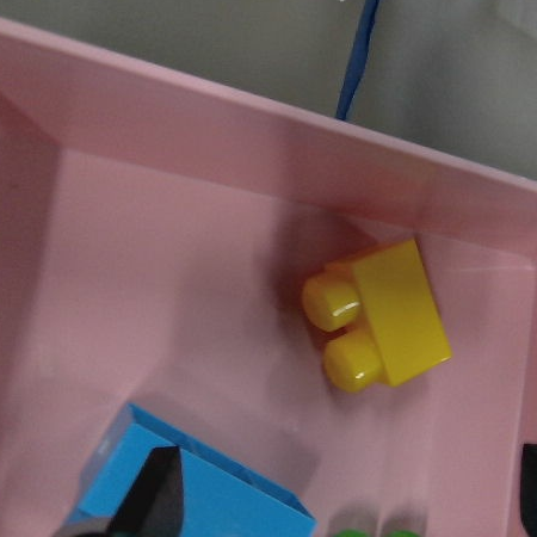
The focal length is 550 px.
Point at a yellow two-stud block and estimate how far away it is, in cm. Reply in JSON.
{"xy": [372, 292], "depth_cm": 27.2}
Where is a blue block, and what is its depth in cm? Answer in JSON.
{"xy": [229, 500], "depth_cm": 23.7}
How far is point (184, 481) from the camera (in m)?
0.230
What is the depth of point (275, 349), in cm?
27.9
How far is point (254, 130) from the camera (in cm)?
17.3
